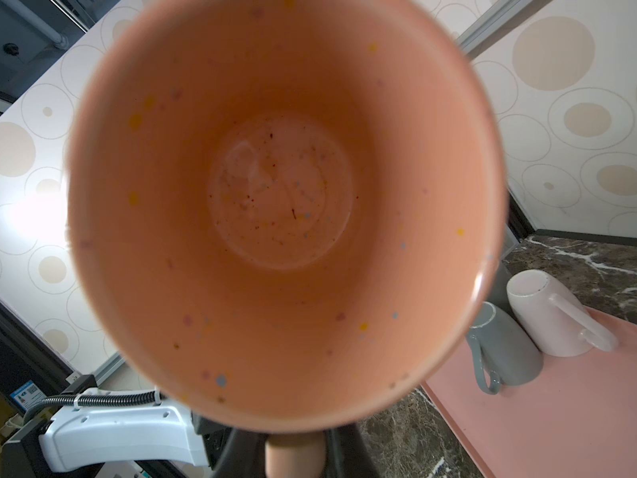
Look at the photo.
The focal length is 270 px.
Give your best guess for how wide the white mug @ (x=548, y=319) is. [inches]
3.2
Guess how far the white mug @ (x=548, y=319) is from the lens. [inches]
14.8
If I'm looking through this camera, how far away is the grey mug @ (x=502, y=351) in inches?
15.5
